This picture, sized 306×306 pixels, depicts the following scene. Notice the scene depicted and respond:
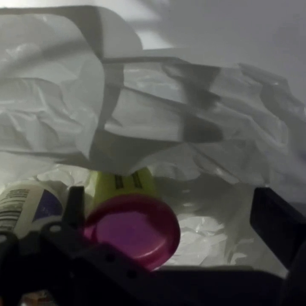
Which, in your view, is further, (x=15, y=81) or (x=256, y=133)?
(x=256, y=133)

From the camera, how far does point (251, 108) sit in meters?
0.159

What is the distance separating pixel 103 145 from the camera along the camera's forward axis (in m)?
0.149

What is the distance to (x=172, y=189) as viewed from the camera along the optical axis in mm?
211

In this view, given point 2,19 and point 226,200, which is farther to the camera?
point 226,200

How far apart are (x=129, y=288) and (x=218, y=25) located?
0.466 ft

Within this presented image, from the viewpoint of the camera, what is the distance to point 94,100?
133mm

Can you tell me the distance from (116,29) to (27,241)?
11.6cm

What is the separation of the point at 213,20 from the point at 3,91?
0.367ft

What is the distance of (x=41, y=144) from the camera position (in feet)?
0.439

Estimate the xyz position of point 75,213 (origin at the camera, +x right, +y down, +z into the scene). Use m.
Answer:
(-0.032, 0.025, 0.124)

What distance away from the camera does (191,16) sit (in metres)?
0.166

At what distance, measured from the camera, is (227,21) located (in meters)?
0.170

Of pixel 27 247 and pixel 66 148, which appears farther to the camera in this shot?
pixel 66 148

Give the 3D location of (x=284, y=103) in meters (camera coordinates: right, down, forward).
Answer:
(0.062, -0.023, 0.159)

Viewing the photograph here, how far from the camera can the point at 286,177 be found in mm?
156

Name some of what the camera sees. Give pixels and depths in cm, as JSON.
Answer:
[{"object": "magenta-lidded tub", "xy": [134, 229], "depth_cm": 15.7}]

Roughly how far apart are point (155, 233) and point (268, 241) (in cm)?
5.2
